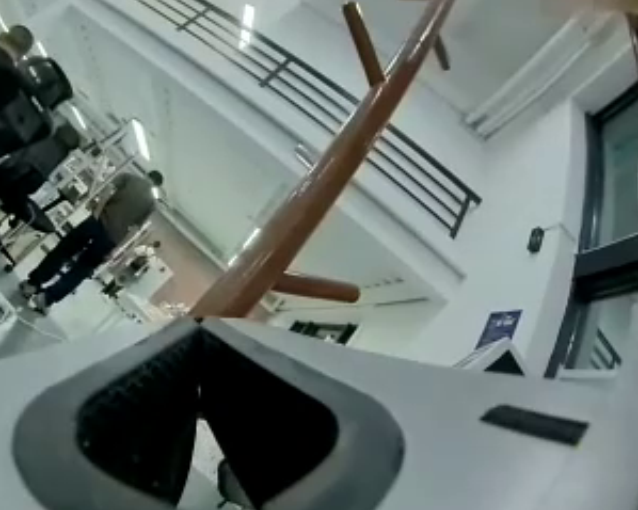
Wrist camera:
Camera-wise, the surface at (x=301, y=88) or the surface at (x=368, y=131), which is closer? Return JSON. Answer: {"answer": "surface at (x=368, y=131)"}
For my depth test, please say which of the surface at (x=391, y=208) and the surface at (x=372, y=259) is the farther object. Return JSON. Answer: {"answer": "surface at (x=372, y=259)"}
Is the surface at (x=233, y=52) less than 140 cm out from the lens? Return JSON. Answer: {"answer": false}
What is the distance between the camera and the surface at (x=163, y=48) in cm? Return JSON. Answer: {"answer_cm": 282}
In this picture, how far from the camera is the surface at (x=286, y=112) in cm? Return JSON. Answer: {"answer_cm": 312}
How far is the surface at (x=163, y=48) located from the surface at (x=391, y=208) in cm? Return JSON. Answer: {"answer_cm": 308}
